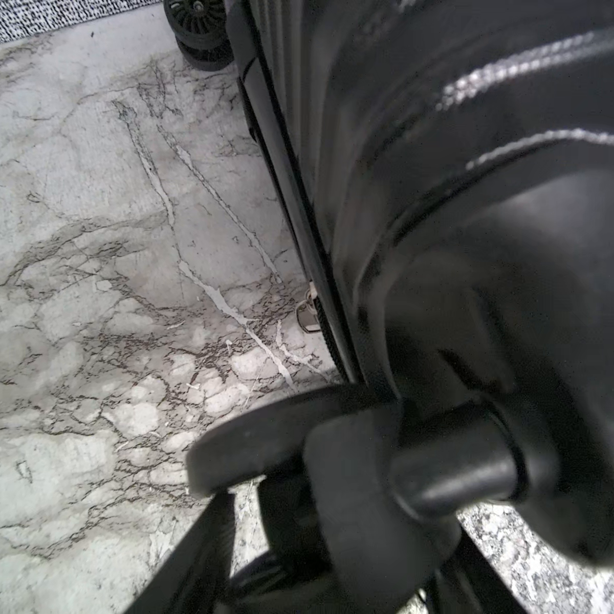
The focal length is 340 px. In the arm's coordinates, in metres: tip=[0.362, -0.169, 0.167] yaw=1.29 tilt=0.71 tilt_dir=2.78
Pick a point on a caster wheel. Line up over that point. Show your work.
Caster wheel: at (370, 479)
Spot straight below the gripper: (302, 439)
Gap right in the picture ~ 0.006 m
Gap up in the picture ~ 0.014 m (as if seen from straight overhead; perspective puts the point's pixel below the landing spot)
Picture right, in the arm's axes = (cos(yaw), sin(yaw)) = (cos(1.29), sin(1.29)) = (0.277, 0.961)
Picture up, in the arm's axes = (-sin(yaw), cos(yaw)) = (-0.961, 0.277)
Move = gap right * picture right + gap up * picture up = 0.006 * (0.277, 0.961) + 0.014 * (-0.961, 0.277) = (-0.012, 0.010) m
New position = tip + move = (0.362, -0.169) + (-0.012, 0.010) = (0.350, -0.159) m
Distance to move = sqrt((-0.012)**2 + 0.010**2) = 0.016 m
Already lined up (within 0.02 m)? 0.016 < 0.02, so yes
